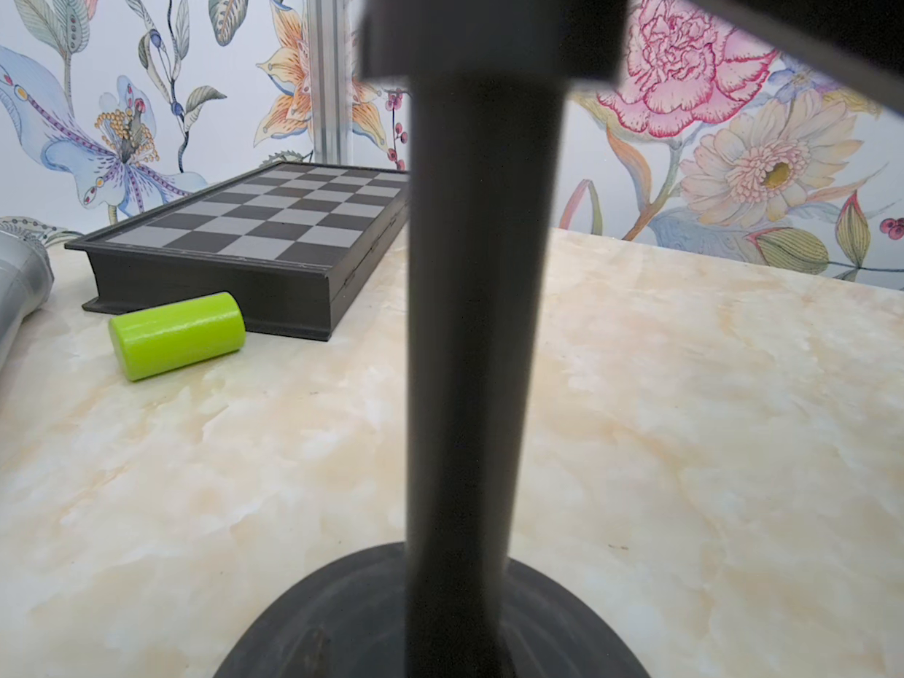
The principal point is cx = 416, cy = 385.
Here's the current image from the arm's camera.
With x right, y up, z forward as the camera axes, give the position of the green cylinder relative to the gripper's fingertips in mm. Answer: (-117, 69, 137)
